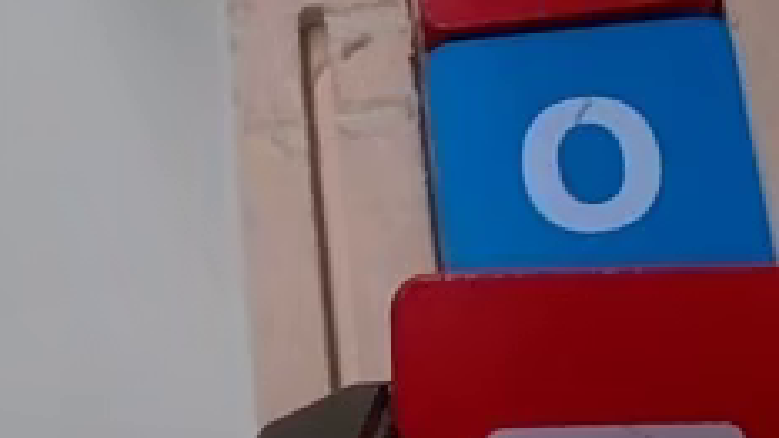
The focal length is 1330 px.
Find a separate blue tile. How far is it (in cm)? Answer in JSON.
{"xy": [593, 148], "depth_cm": 13.0}
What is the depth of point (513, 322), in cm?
9.6
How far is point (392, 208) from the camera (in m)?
0.135
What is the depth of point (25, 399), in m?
0.137
